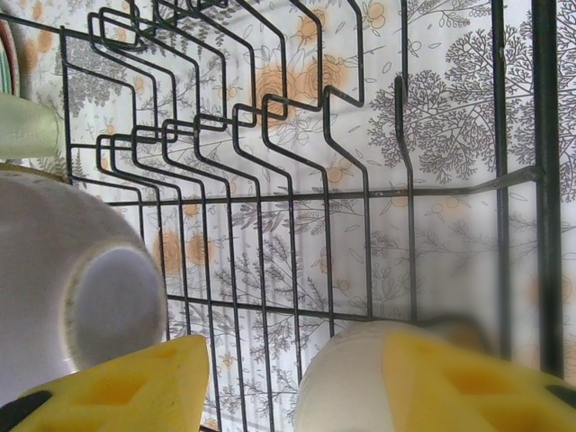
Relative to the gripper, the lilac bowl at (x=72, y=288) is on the left.
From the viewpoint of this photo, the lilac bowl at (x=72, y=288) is 101 mm away.
